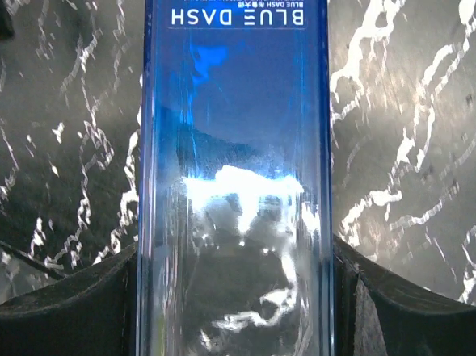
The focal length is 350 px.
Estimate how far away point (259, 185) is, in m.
0.107
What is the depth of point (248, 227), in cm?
10.6
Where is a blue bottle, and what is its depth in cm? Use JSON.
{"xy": [233, 306], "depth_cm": 10.3}
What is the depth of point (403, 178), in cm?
25.9
